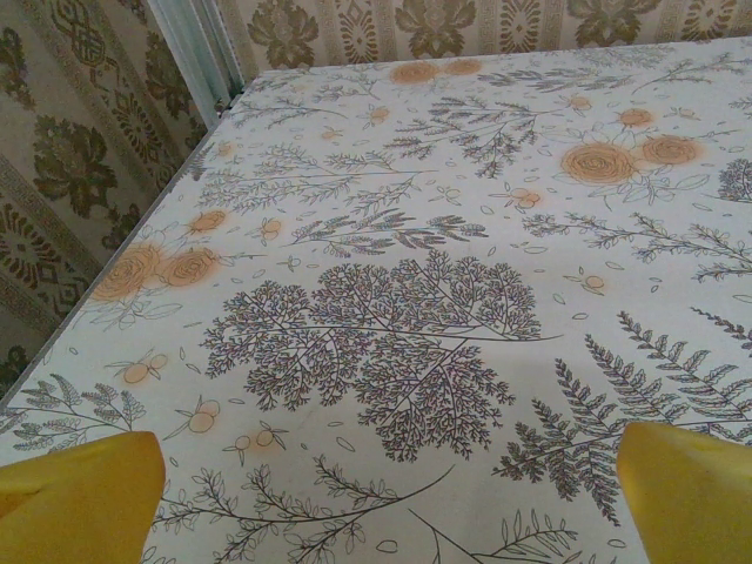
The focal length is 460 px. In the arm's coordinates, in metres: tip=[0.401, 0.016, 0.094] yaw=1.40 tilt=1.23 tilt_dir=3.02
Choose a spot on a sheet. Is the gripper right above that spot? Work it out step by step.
Sheet: pixel (390, 323)
Going straight down, the gripper lands at: (420, 552)
Error right in the picture ≈ -0.007 m
Error up in the picture ≈ 0.093 m
Picture right, in the arm's axes = (cos(yaw), sin(yaw)) = (cos(1.40), sin(1.40)) = (0.170, 0.985)
Picture up, in the arm's axes = (-sin(yaw), cos(yaw)) = (-0.985, 0.170)
Move = error right * picture right + error up * picture up = -0.007 * (0.170, 0.985) + 0.093 * (-0.985, 0.170) = (-0.093, 0.009) m
Goal = tip + move = (0.401, 0.016) + (-0.093, 0.009) = (0.308, 0.025) m
Distance to move = sqrt((-0.093)^2 + 0.009^2) = 0.093 m
Lined up (within 0.02 m)? 0.093 >= 0.02, so no
